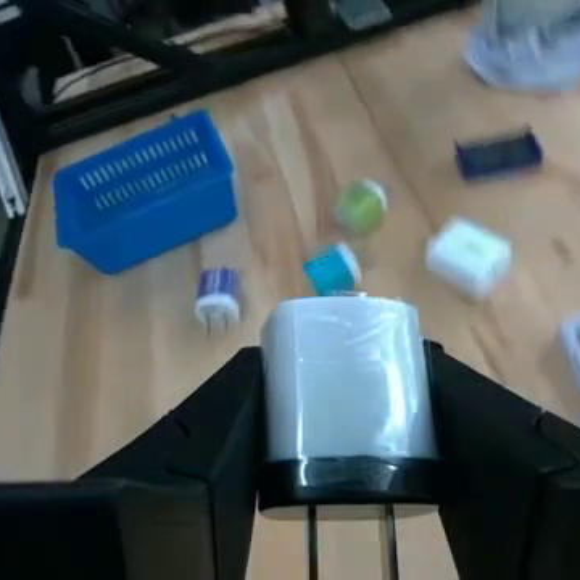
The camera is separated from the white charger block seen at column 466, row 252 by 35 cm.
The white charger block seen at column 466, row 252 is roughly 5 cm across.
